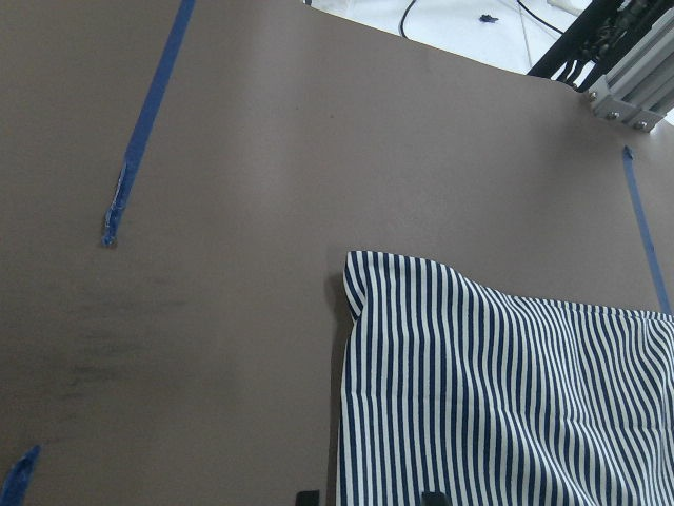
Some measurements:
Can you tell me which is farther away, point (x=544, y=456) or point (x=174, y=452)? Answer: point (x=544, y=456)
I'm trying to figure out if point (x=635, y=411) or point (x=63, y=367) is closer to the camera. Which? Answer: point (x=63, y=367)
How long would a straight line from point (x=635, y=411) to point (x=544, y=456) be (millimeters)? Just the number. Answer: 84
How far back from the lens is point (x=438, y=469) (millimeters)? Just the number. Answer: 265
